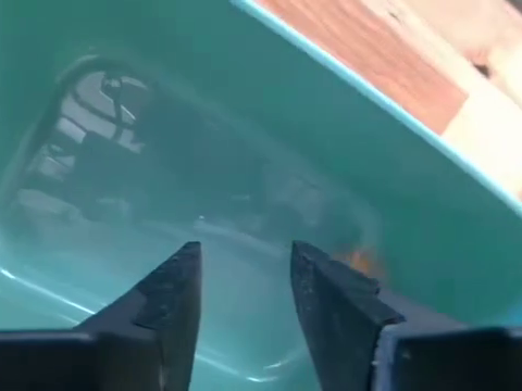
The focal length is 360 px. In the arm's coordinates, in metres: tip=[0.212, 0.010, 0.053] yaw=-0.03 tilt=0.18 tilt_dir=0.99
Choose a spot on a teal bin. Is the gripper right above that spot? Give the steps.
Teal bin: pixel (149, 125)
Going straight down, the gripper lands at: (226, 208)
Error right in the picture ≈ -0.035 m
Error up in the picture ≈ 0.039 m
Picture right, in the arm's axes = (cos(yaw), sin(yaw)) = (cos(-0.03), sin(-0.03)) = (1.000, -0.030)
Picture up, in the arm's axes = (-sin(yaw), cos(yaw)) = (0.030, 1.000)
Move = error right × picture right + error up × picture up = -0.035 × (1.000, -0.030) + 0.039 × (0.030, 1.000) = (-0.034, 0.040) m
Goal = tip + move = (0.212, 0.010) + (-0.034, 0.040) = (0.178, 0.050) m
Distance to move = √((-0.034)² + 0.040²) = 0.052 m
Lined up (within 0.02 m)? 0.052 ≥ 0.02, so no
